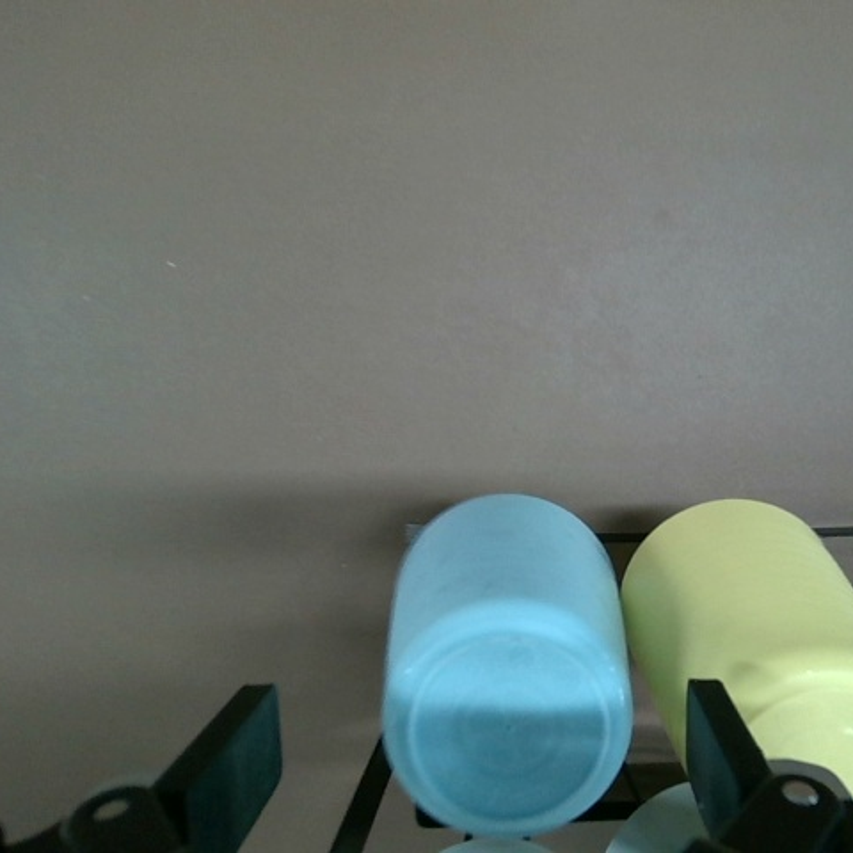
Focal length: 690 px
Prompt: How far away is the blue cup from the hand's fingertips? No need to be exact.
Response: About 1 centimetre straight-line.

